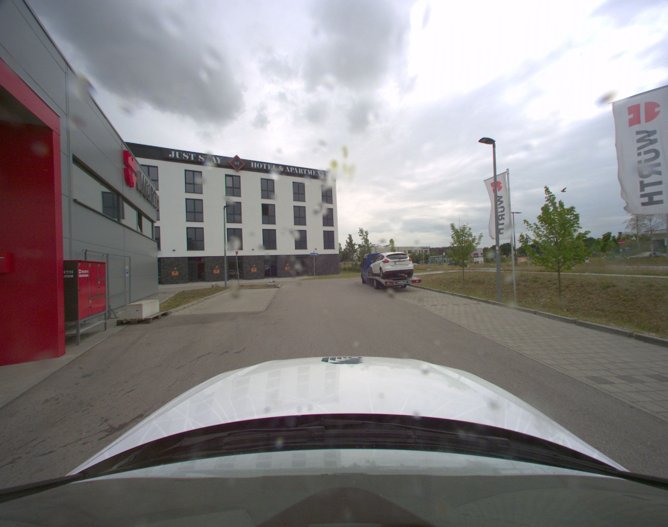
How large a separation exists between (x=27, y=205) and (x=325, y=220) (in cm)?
3182

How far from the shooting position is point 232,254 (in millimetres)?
29342

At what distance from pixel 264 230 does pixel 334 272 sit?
35.7 feet

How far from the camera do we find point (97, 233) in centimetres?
746

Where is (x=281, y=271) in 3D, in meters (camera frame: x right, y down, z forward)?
(-7.28, 1.24, 31.97)

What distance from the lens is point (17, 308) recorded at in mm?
4186

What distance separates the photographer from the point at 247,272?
30094mm

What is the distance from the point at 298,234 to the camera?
110ft

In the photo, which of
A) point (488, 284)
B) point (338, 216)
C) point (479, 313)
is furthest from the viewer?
point (338, 216)

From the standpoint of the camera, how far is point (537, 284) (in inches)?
590

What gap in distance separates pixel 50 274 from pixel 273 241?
90.9 ft

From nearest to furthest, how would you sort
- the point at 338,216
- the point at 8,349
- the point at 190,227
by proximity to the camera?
the point at 8,349 < the point at 190,227 < the point at 338,216

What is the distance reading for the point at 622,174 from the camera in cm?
831

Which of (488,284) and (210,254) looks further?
(210,254)

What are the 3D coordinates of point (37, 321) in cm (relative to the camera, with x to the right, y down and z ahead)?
(-515, 100, 427)

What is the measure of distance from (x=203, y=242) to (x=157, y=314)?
906 inches

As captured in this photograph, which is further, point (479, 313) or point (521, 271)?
point (521, 271)

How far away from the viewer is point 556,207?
10893 mm

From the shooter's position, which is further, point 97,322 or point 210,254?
point 210,254

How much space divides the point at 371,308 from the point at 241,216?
85.3 ft

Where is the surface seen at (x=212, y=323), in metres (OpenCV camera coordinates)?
(-3.41, 1.64, 6.77)

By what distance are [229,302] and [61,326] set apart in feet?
21.5

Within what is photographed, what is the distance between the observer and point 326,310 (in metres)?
8.25
